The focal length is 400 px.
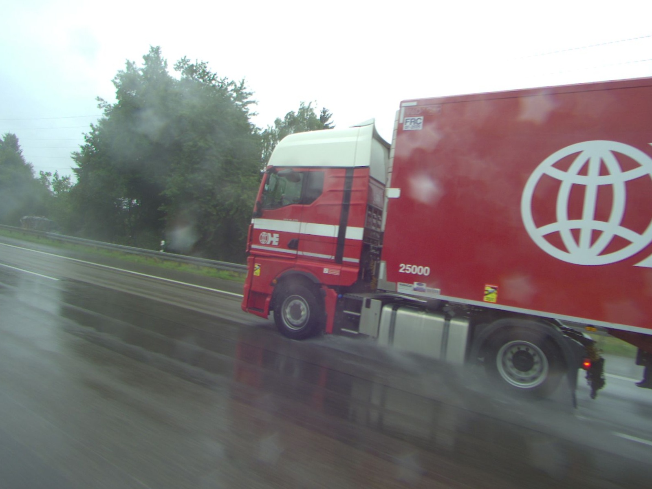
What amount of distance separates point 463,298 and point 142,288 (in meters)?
8.93

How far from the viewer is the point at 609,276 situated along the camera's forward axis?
494cm

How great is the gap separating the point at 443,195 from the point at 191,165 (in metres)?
24.1

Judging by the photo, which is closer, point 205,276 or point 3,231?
point 205,276

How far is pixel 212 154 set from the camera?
27266 mm

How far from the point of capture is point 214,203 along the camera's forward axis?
88.1 ft

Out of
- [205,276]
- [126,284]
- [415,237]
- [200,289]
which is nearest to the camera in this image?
[415,237]

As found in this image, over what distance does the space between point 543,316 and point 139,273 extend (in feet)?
46.0

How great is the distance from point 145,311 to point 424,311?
17.2ft

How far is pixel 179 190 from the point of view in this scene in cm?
2760

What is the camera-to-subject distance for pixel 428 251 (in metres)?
6.15

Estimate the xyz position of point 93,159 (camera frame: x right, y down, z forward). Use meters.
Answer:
(-17.35, -6.06, 29.60)

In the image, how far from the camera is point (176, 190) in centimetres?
2696

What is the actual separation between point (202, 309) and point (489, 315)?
19.3ft

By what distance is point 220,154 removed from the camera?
2746 centimetres

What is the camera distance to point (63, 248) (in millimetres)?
23825

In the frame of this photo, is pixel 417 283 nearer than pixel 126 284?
Yes

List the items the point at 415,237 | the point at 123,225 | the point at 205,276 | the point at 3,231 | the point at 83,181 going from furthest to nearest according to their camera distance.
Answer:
the point at 123,225 > the point at 83,181 > the point at 3,231 > the point at 205,276 > the point at 415,237

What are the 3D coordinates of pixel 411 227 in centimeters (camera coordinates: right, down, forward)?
(145, -27, 691)

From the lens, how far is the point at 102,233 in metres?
39.0

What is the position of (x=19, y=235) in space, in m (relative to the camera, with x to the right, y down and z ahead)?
(-21.60, -0.62, 27.61)

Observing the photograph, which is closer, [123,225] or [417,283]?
[417,283]

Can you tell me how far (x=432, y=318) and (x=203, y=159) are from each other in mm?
24352
